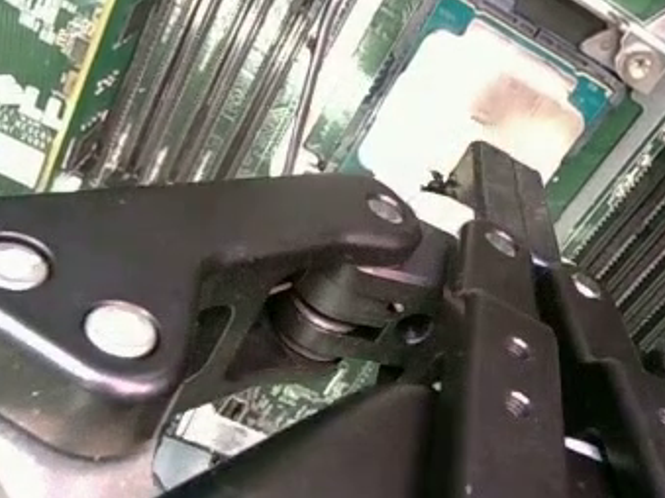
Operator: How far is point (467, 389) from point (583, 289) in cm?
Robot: 5.3 centimetres.
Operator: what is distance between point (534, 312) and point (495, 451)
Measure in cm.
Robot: 3.7 centimetres.
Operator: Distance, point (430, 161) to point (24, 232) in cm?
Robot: 12.1 centimetres.
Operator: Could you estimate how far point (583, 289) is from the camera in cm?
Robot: 12.4 centimetres.
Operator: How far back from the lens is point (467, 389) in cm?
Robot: 7.9 centimetres.
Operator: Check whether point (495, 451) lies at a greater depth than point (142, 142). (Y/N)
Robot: N.
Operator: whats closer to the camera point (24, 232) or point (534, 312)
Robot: Point (24, 232).
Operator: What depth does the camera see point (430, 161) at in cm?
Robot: 18.4 centimetres.
